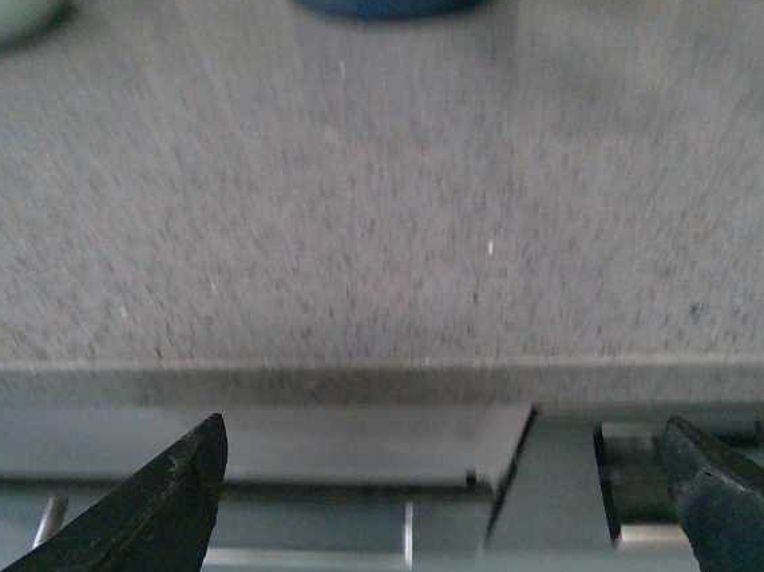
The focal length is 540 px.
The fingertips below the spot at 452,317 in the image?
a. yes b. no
a. yes
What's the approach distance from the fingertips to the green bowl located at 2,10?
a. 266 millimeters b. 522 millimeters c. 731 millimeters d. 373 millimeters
a. 266 millimeters
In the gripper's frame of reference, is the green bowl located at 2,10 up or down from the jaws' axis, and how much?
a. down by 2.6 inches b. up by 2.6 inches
b. up by 2.6 inches
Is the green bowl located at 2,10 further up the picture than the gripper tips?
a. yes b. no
a. yes
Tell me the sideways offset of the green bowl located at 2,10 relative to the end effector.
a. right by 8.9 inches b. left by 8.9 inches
b. left by 8.9 inches
